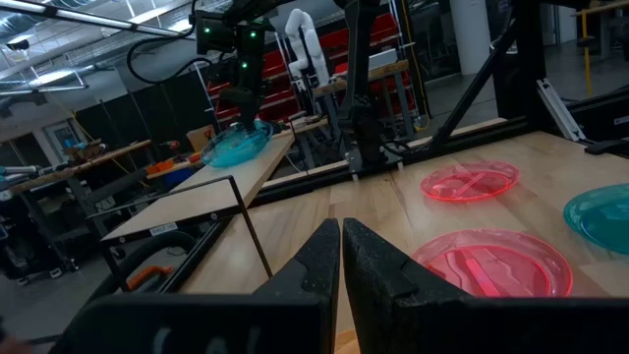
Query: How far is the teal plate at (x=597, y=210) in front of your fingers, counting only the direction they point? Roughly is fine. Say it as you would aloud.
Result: ten inches
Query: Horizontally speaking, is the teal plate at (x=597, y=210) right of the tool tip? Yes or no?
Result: yes
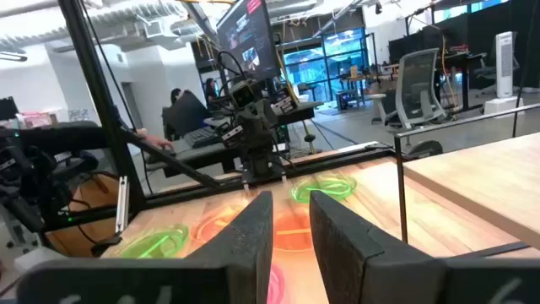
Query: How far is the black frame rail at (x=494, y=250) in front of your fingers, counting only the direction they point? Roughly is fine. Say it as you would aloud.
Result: seven inches
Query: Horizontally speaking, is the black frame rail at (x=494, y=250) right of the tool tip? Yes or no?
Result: yes
